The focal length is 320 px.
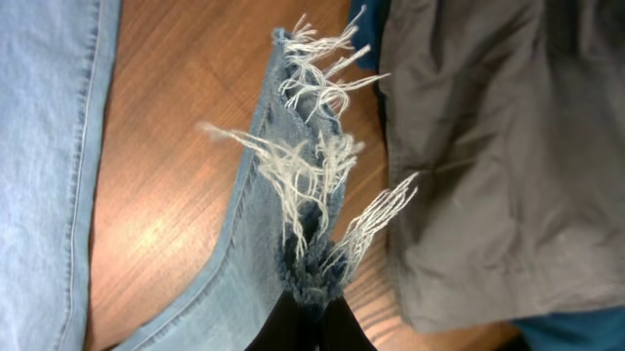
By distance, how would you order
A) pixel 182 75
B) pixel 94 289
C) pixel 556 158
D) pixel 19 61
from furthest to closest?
pixel 94 289
pixel 19 61
pixel 182 75
pixel 556 158

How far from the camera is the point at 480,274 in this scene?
301 millimetres

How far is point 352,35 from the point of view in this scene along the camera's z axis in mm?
294

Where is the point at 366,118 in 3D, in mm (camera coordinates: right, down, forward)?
(56, -55, 313)

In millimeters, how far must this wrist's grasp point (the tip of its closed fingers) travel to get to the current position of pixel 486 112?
217

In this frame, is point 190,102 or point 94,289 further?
point 94,289

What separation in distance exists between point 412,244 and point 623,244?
17.9 centimetres

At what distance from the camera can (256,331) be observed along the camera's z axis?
0.371 meters

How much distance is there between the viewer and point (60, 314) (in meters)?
0.421

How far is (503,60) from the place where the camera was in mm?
228

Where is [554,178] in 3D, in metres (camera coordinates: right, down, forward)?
(0.221, 0.004, 0.284)

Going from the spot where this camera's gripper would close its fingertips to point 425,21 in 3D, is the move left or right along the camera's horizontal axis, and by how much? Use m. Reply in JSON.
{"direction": "right", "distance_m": 0.087}

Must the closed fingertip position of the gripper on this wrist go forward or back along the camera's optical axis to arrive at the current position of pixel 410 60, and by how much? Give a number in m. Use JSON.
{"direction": "forward", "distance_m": 0.151}

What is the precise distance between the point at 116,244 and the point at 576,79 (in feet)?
1.618

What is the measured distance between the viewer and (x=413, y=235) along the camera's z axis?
0.947ft

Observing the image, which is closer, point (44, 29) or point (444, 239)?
point (444, 239)

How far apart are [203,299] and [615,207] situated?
0.422 m

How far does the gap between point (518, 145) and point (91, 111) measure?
0.444 m

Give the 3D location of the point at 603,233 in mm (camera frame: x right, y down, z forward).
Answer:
(258, 52, 276)

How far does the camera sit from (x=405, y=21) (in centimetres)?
24.1

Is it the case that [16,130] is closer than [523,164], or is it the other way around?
[523,164]

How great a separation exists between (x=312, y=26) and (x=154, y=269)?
1.089ft

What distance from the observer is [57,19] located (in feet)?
1.138

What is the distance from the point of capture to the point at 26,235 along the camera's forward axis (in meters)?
0.407

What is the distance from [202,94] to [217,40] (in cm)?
5.7

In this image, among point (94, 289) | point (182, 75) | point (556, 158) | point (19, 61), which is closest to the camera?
point (556, 158)

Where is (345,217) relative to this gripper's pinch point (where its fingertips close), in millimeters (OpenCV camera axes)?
(38, 11, 240)
